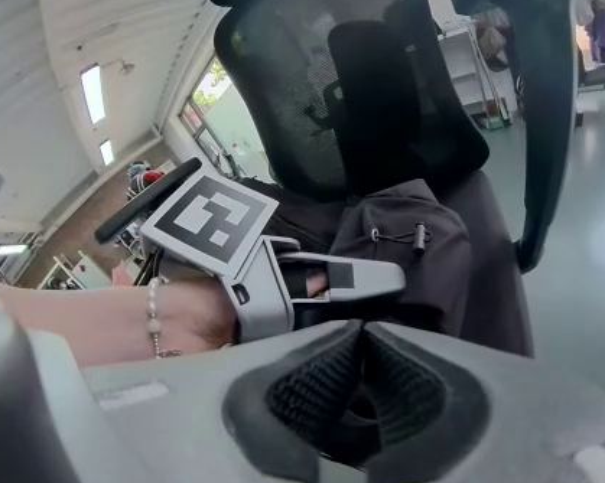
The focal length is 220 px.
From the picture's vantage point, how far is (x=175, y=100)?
12.542 ft

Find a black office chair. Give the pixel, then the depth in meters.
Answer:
[340, 68], 0.330 meters

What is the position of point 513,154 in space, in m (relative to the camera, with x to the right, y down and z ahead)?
(1.265, -0.511, 0.876)

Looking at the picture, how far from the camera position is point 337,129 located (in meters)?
0.413

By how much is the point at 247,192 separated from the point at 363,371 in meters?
0.128

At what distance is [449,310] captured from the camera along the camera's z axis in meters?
0.161

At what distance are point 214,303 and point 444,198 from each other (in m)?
0.375

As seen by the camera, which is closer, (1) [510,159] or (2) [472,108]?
(1) [510,159]

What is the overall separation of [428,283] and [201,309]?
172 millimetres

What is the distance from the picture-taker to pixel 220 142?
3999 mm

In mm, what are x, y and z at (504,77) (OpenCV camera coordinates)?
(1506, -1273, 938)

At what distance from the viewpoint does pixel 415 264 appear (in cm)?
18.3

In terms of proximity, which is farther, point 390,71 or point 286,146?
point 286,146

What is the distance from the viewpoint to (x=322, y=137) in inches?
17.59

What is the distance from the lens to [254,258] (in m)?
0.128

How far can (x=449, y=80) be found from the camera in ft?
0.761

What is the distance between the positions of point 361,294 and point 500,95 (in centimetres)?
214.0

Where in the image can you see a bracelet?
(152,316)

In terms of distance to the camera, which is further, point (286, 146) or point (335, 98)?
point (286, 146)
